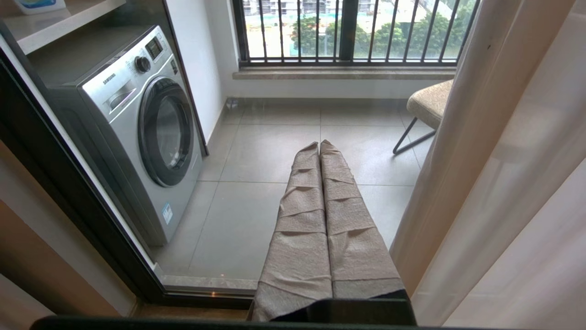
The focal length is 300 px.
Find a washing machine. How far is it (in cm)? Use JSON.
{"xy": [106, 68], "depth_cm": 90.7}
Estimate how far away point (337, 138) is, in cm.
177.0
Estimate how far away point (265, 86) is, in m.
1.97
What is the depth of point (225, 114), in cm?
194.8
